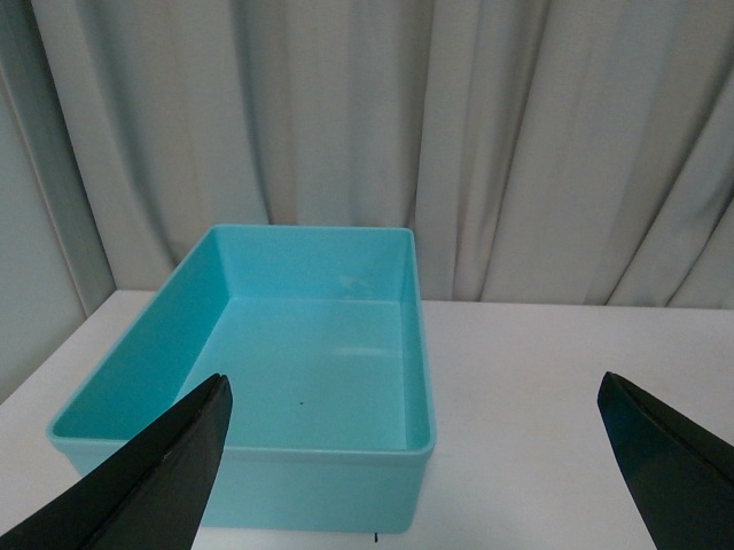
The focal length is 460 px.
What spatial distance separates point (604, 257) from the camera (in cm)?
55.3

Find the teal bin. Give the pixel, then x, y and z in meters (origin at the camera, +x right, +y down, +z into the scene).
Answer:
(254,493), at (-0.072, 0.136, 0.293)

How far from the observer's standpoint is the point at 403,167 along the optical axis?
50.2 centimetres

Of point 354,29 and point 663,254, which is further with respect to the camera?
point 663,254

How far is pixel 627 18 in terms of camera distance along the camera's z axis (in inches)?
15.81

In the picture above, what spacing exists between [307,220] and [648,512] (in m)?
0.485

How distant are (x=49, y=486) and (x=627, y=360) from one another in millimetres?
567

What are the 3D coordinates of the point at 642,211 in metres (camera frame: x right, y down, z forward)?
(0.316, -0.081, 0.520)

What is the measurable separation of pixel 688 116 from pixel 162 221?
0.597 meters

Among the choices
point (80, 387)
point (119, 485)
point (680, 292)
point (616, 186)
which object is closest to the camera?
point (119, 485)

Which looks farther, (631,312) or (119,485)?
(631,312)

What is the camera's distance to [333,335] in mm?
525

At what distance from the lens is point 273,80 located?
469 millimetres

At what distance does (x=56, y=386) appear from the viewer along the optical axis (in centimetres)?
46.4

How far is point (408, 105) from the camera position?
47.0cm

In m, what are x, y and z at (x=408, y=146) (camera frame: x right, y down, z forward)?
(0.046, -0.146, 0.492)

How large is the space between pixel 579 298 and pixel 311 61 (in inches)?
16.82

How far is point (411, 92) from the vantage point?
46.4cm
